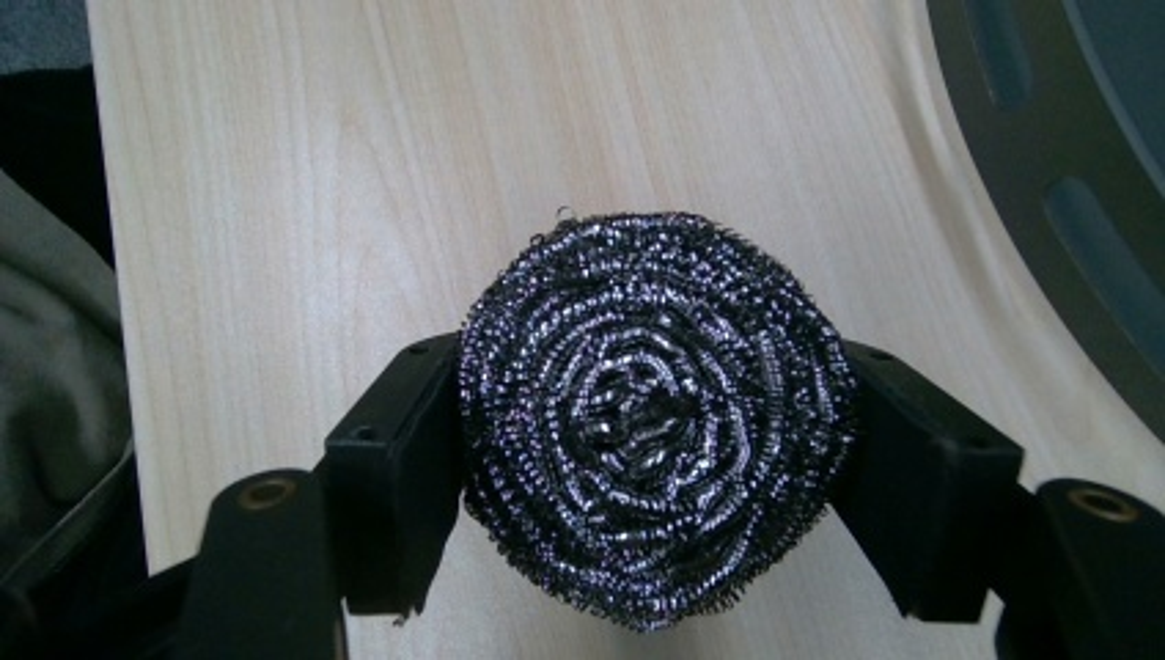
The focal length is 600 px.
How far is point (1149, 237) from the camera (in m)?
0.125
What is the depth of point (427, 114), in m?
0.169
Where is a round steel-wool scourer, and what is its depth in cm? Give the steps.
Pixel: (658, 378)
Edge pixels: (508, 557), (782, 267)
Size in the image = sqrt((782 - 508)**2 + (557 - 267)**2) = 399 px
True size ~ 4.8 cm
Distance = focal length * true size / size in the image = 600 * 4.8 / 399 = 7.2 cm
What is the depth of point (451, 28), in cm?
17.3
